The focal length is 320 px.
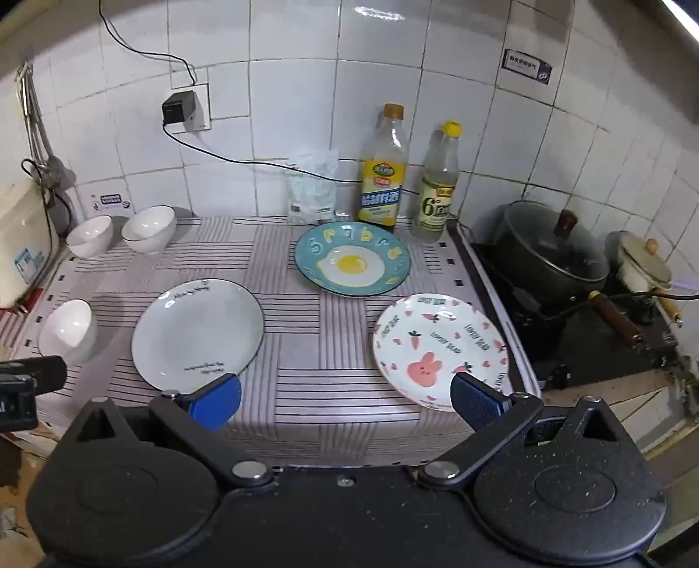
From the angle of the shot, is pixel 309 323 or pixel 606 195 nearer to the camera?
pixel 309 323

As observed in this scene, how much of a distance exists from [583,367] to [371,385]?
511 millimetres

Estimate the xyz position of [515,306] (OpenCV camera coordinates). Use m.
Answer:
(0.332, 0.017, 0.570)

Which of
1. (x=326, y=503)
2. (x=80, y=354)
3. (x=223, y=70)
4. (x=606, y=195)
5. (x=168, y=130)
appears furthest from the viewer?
(x=606, y=195)

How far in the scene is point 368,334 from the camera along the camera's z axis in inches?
18.31

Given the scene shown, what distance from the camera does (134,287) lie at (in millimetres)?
495

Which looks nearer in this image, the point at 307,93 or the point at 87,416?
the point at 87,416

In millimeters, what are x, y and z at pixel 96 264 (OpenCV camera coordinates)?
(-514, -69, 527)

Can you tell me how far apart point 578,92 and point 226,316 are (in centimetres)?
82.9

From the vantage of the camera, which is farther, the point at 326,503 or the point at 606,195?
the point at 606,195

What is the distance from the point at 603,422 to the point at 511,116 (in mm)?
665

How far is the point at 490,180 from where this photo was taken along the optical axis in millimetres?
631

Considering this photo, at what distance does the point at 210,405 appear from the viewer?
0.329 feet

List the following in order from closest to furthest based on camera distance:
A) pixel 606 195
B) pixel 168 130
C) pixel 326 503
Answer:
pixel 326 503
pixel 168 130
pixel 606 195

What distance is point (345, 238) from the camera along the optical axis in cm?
60.2

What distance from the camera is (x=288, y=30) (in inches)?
15.53

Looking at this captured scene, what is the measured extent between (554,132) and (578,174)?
14.9cm

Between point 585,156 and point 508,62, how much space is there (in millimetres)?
323

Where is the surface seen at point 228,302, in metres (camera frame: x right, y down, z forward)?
(-0.174, 0.006, 0.465)

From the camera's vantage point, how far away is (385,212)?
589mm

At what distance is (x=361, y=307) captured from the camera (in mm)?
502

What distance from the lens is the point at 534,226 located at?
0.531m

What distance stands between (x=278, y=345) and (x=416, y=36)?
0.556 metres
